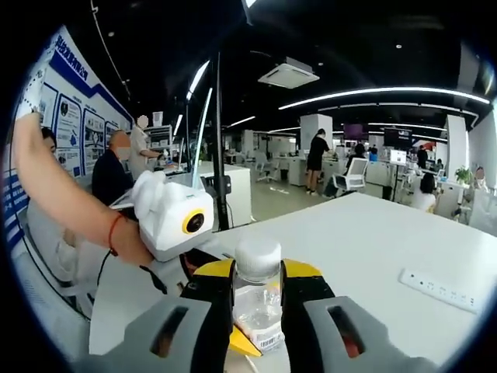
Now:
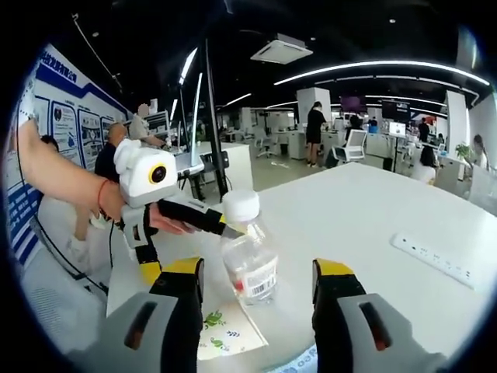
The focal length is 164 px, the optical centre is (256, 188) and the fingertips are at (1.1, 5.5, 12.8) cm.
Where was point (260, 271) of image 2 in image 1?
[273, 327]
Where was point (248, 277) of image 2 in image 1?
[257, 333]
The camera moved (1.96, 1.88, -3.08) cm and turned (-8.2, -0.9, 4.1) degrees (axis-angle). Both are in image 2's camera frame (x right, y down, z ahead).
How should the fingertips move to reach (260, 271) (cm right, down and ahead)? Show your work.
Match in image 1: (273, 327)
Lens distortion: too large to triangulate
Estimated depth ≈ 14.5 cm
Right of the camera ≈ 0.4 cm
Down from the camera ≈ 8.0 cm
From the fingertips = (right, down, depth) − fingertips = (0.4, 8.0, 14.5) − (1.1, 5.5, 12.8) = (-0.7, 2.5, 1.7) cm
Between the fingers? no
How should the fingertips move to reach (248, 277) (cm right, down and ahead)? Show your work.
Match in image 1: (257, 333)
Lens distortion: too large to triangulate
Estimated depth ≈ 14.3 cm
Right of the camera ≈ -0.8 cm
Down from the camera ≈ 8.7 cm
From the fingertips = (right, down, depth) − fingertips = (-0.8, 8.7, 14.3) − (1.1, 5.5, 12.8) = (-1.9, 3.2, 1.5) cm
Between the fingers? no
